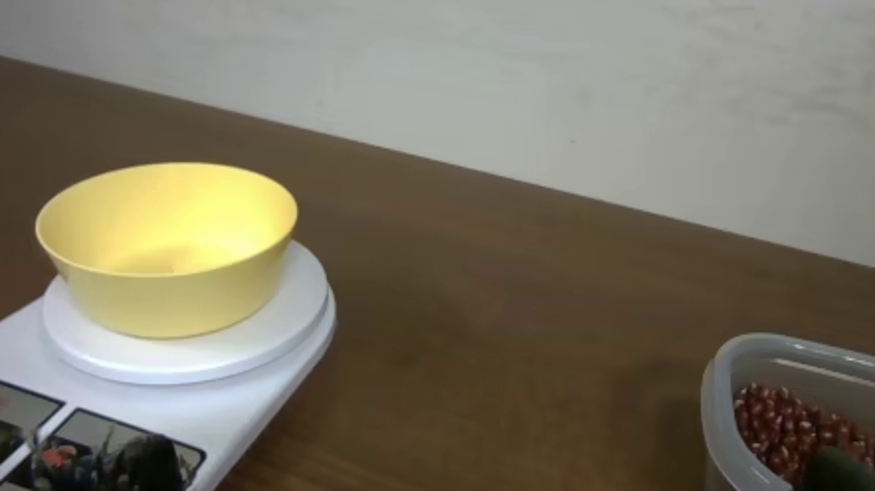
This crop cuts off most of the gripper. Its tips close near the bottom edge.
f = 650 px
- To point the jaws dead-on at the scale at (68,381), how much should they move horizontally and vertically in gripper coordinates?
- 200 mm to the left; 113 mm down
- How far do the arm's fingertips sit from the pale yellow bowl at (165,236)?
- 335 mm
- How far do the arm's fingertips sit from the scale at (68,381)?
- 286 mm
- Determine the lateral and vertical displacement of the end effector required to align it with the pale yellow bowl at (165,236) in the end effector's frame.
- 192 mm to the left; 81 mm down
